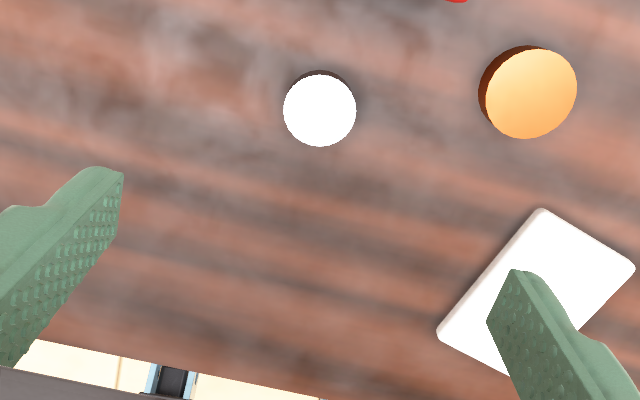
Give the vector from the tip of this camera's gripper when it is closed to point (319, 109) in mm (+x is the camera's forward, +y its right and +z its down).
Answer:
(111, 1, -59)

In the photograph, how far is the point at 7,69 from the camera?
26.9 centimetres

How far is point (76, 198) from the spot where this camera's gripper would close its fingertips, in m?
0.06

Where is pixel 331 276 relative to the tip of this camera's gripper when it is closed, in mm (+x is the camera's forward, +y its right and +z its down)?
(165, 8, 31)

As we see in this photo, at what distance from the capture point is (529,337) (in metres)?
0.13

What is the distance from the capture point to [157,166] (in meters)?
0.29

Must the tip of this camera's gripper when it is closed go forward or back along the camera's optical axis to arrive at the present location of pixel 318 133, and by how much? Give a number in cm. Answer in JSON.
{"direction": "forward", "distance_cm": 11.5}

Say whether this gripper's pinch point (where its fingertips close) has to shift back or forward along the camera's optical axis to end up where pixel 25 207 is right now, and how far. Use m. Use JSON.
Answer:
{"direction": "back", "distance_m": 0.039}

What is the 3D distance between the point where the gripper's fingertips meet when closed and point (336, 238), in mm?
155

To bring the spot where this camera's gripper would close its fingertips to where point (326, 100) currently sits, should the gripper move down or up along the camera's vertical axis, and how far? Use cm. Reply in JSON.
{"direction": "up", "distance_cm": 6.3}

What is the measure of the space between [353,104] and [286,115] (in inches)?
1.32

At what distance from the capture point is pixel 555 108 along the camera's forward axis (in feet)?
0.86

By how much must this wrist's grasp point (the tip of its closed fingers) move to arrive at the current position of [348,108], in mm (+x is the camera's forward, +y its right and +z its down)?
(110, 15, -60)

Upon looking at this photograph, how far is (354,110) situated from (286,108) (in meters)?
0.03

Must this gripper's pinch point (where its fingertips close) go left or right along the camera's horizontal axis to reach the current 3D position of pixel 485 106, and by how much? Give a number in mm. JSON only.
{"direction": "right", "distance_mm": 83}

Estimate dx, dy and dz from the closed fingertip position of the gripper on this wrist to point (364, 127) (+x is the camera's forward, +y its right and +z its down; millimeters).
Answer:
(129, 25, -53)

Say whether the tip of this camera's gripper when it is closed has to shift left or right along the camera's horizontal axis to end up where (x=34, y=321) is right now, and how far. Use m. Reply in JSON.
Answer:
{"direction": "left", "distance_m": 0.055}

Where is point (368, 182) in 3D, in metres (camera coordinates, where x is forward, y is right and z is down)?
(0.293, 0.027, -0.010)

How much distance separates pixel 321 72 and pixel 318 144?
0.04 metres

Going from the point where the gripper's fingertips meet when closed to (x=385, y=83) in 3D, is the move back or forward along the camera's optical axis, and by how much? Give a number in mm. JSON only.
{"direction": "forward", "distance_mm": 119}
